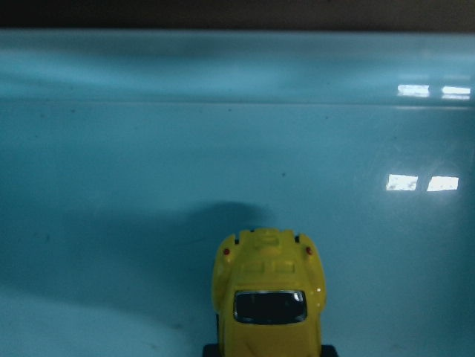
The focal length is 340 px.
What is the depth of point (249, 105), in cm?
15.7
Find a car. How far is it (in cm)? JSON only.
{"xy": [268, 305], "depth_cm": 11.5}
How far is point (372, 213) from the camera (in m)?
0.167
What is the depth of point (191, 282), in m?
0.176
